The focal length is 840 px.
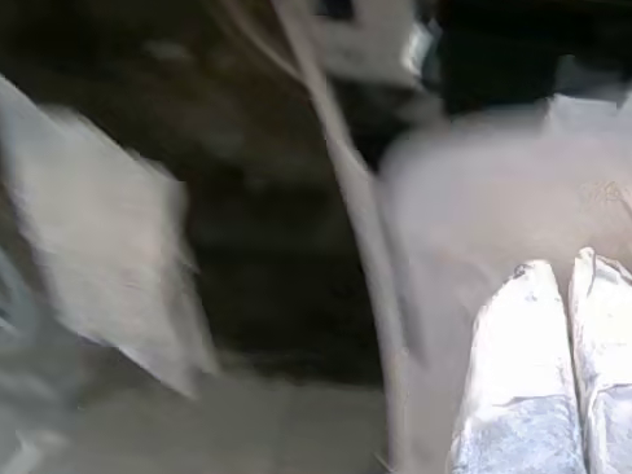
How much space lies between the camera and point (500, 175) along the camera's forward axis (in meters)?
0.15

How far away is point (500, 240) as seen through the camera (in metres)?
0.15

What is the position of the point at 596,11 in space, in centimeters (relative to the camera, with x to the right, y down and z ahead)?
(4.7, -3.8, 13.8)

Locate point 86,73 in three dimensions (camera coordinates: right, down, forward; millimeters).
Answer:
(-48, -35, 202)

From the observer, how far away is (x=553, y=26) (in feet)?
0.47

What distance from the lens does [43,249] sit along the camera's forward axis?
0.756ft

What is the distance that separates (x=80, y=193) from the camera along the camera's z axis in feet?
0.70

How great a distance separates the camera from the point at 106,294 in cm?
23.0

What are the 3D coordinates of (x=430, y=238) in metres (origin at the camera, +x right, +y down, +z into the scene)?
(0.022, 0.000, 0.159)

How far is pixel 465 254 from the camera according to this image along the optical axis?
157 mm

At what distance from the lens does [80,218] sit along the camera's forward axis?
8.61 inches

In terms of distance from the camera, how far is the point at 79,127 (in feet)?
0.68
